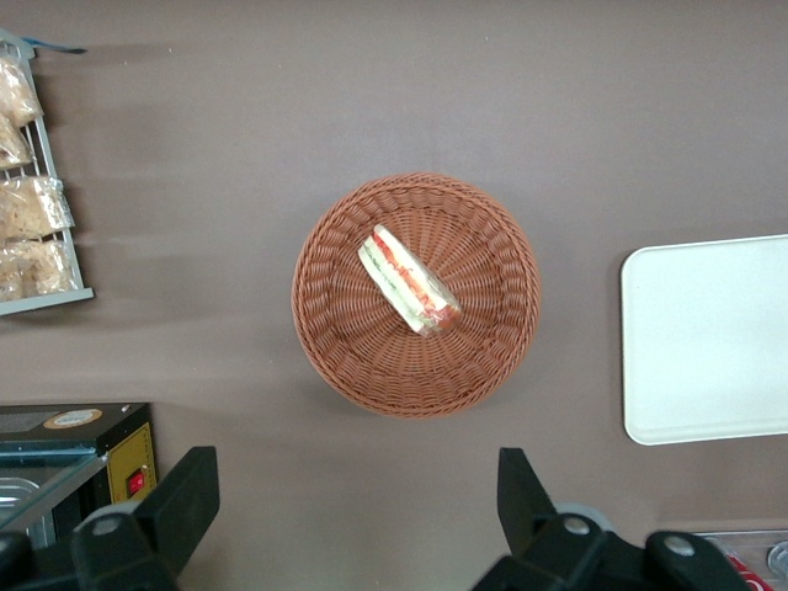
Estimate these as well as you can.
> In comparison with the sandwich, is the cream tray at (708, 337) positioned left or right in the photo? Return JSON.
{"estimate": "right"}
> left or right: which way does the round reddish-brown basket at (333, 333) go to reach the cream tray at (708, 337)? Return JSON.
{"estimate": "right"}
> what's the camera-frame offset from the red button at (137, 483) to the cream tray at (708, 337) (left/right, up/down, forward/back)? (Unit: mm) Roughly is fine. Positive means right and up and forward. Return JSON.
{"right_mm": 737, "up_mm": 184, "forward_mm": 14}
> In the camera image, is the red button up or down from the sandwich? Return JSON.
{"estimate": "down"}
